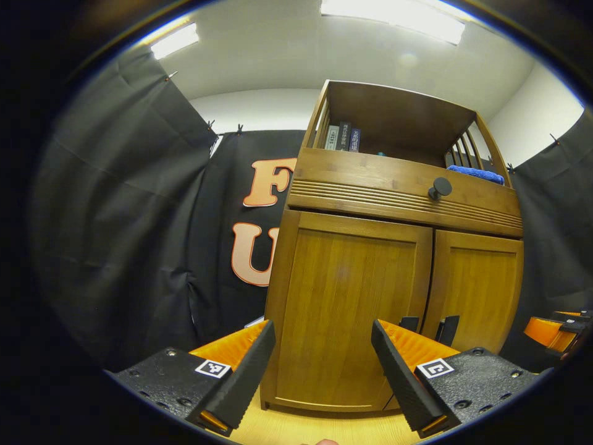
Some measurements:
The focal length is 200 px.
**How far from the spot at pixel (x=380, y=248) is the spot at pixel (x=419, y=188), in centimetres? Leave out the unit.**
16.0

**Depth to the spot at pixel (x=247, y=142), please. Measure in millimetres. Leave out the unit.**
1120

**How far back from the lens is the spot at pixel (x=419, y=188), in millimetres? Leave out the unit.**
329

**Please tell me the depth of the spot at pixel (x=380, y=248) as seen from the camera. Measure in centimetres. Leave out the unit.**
31.5

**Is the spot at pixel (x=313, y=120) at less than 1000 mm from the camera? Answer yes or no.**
Yes.

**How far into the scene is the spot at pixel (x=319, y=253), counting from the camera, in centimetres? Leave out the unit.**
33.1

